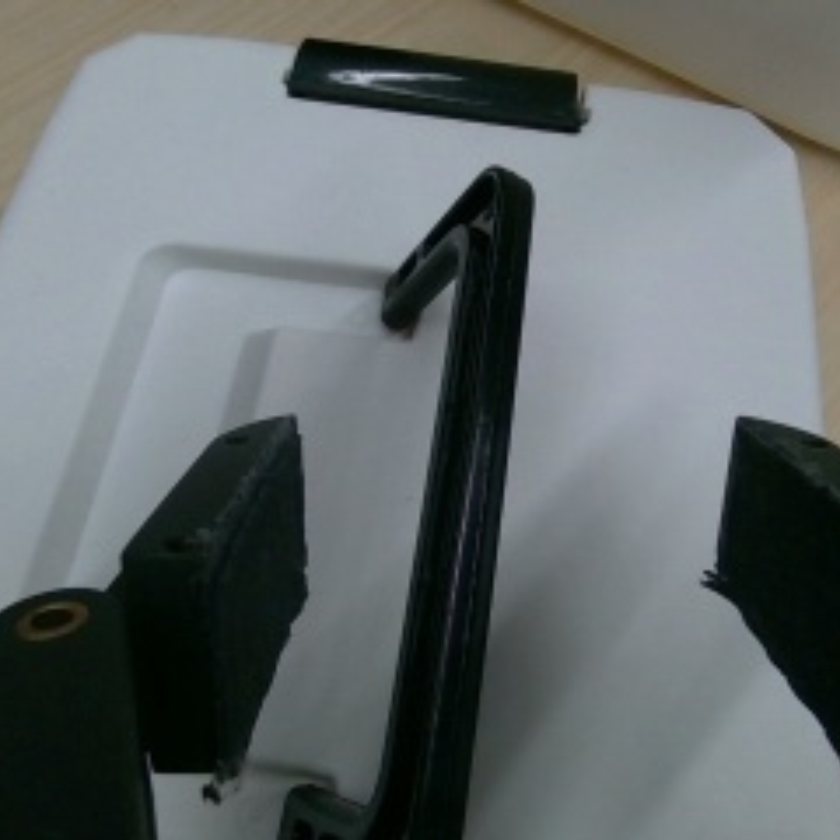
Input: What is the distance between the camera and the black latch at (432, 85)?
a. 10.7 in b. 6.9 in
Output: b.
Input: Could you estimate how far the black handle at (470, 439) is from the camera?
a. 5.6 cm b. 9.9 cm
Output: b.
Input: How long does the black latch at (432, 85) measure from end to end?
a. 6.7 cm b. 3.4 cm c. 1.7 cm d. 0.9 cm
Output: a.
